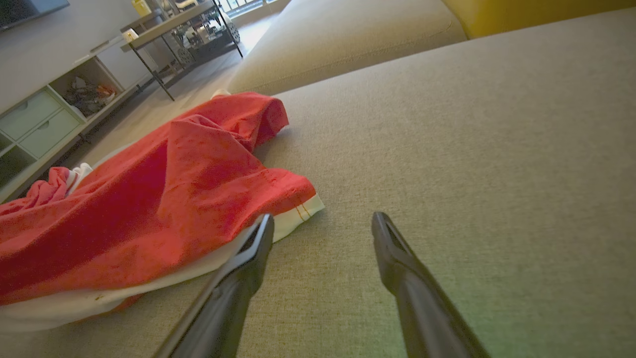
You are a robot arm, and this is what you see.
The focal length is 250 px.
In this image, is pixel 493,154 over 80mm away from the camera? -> yes
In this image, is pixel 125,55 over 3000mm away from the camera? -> no
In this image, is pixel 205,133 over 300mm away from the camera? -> no
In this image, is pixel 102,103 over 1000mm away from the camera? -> yes
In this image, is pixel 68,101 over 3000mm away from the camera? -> no
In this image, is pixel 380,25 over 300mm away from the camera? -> yes
